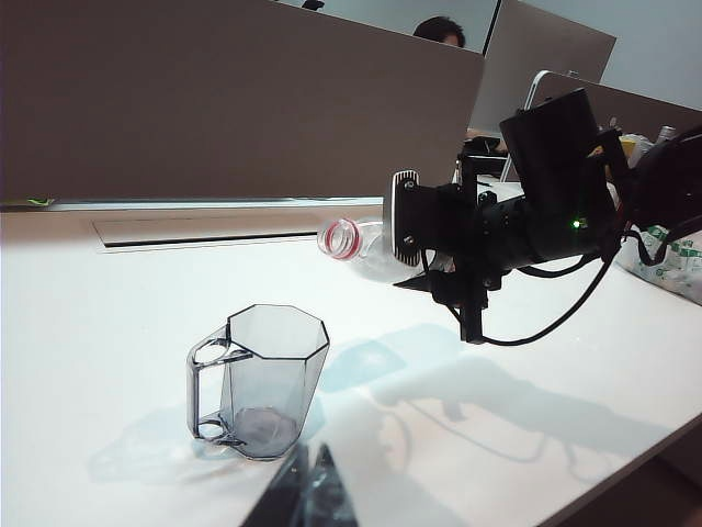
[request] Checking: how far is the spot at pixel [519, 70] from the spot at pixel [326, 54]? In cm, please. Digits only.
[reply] 99.0
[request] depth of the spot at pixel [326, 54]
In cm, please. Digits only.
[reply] 86.8
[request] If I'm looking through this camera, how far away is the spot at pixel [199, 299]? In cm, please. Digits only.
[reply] 60.8
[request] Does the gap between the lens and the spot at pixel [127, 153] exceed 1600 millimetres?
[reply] nope
